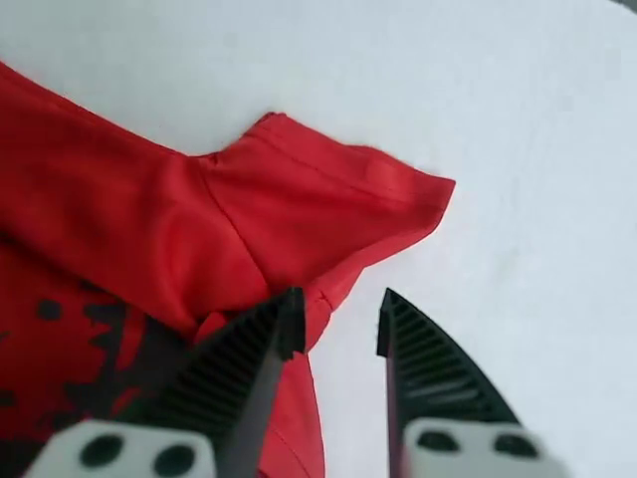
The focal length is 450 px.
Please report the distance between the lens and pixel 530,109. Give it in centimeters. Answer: Relative to the camera, pixel 530,109 sits at a depth of 24.4 centimeters.
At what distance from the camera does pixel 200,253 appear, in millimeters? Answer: The distance from the camera to pixel 200,253 is 199 millimeters.
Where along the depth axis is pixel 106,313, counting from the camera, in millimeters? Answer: From where the picture was taken, pixel 106,313 is about 199 millimeters away.
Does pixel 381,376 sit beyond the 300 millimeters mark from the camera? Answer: No
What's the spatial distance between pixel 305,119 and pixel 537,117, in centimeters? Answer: Straight-line distance, pixel 305,119 to pixel 537,117: 12.7 centimeters.
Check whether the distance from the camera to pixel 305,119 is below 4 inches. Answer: No
